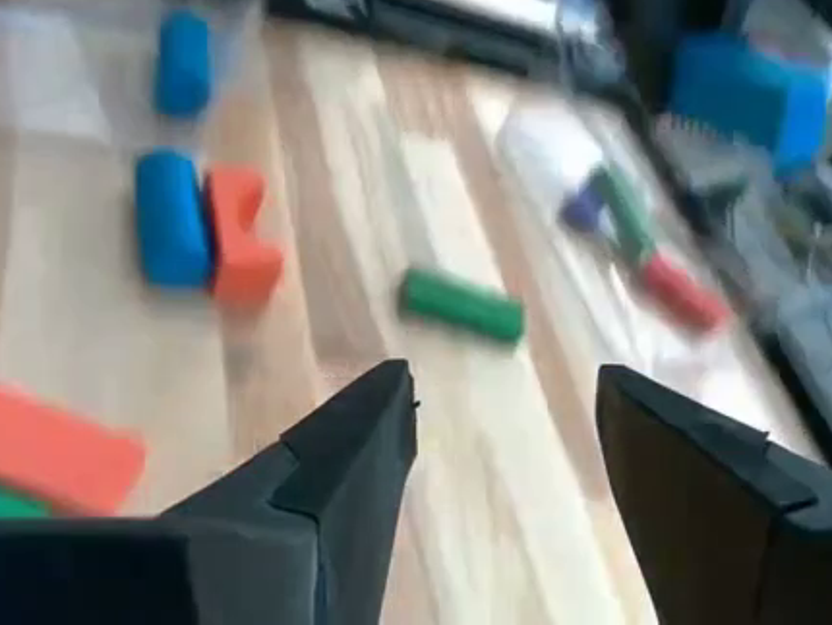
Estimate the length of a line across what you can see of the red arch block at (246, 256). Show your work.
Actual size ≈ 7.0 cm
Edge pixels: (239, 167), (250, 306)
Apparent size = √((250 − 239)² + (306 − 167)²) = 139 px
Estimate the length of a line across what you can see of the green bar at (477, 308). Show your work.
Actual size ≈ 7.4 cm
Edge pixels: (402, 285), (522, 322)
Apparent size = √((522 − 402)² + (322 − 285)²) = 126 px
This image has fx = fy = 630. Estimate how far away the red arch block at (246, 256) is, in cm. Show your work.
Depth = focal length × actual size / apparent size = 630 × 7.0 / 139 = 31.7 cm
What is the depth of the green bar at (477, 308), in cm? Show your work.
Depth = focal length × actual size / apparent size = 630 × 7.4 / 126 = 37.0 cm
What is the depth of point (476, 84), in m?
0.536
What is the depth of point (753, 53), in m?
0.200
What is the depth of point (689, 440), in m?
0.073
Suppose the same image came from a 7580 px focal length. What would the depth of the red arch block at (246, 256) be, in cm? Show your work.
Depth = focal length × actual size / apparent size = 7580 × 7.0 / 139 = 381.7 cm
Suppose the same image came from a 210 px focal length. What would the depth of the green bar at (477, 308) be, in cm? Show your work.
Depth = focal length × actual size / apparent size = 210 × 7.4 / 126 = 12.3 cm
